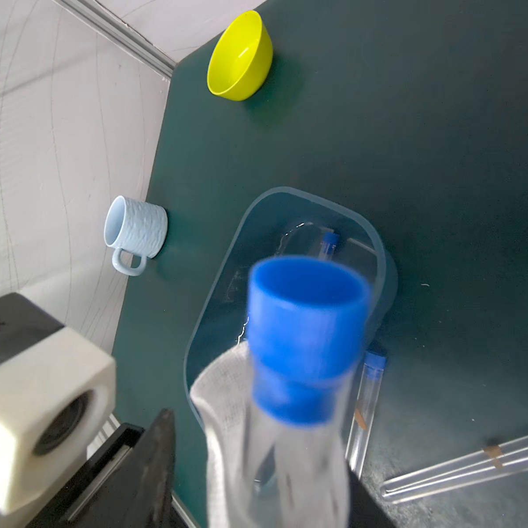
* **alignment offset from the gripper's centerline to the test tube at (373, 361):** 11.9 centimetres to the right and 10.1 centimetres down.
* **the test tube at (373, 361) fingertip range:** 20.3 centimetres.
